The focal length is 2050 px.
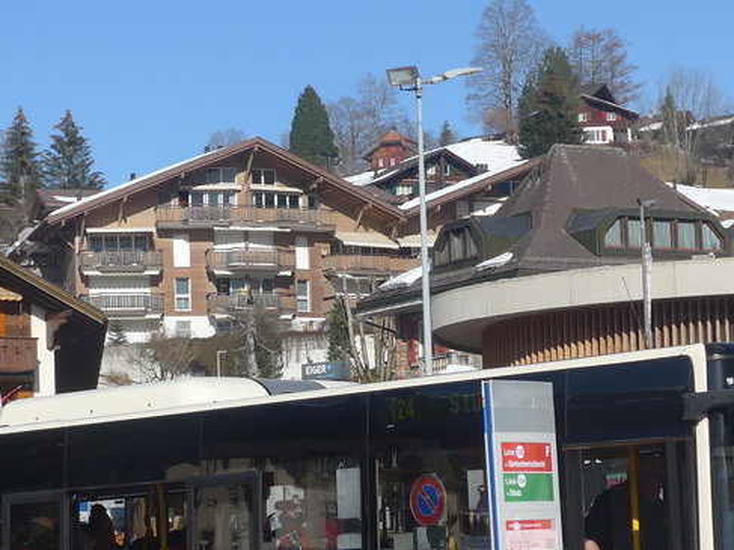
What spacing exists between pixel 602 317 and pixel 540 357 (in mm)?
2059

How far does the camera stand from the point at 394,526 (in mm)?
12884

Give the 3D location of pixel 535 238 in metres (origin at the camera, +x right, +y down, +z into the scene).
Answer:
(5.79, -1.23, 70.38)

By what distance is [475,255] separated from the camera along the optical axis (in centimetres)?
7231

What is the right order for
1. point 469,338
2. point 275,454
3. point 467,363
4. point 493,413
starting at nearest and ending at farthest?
point 493,413 → point 275,454 → point 469,338 → point 467,363

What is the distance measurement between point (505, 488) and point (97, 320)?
63544mm

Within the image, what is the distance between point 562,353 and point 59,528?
2586cm

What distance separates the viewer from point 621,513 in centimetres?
1215

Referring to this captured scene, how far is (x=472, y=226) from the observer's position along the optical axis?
238ft

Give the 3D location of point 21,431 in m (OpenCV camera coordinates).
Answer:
(-2.62, 1.19, 15.51)

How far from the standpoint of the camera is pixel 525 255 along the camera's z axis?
225ft

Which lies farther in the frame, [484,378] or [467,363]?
[467,363]

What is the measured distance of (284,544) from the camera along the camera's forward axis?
44.3 ft

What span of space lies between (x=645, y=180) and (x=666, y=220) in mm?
11174

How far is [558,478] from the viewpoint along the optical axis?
12.3m

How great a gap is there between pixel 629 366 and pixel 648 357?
5.3 inches

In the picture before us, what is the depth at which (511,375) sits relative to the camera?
1251cm

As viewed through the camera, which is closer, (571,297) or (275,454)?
(275,454)

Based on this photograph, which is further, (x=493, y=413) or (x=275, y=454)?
(x=275, y=454)

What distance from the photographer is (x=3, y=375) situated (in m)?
70.6

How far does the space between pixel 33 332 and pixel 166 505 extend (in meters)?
58.1

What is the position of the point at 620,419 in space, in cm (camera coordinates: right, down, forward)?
(150, 86, 1209)

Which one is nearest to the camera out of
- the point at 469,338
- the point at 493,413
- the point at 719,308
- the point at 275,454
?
the point at 493,413
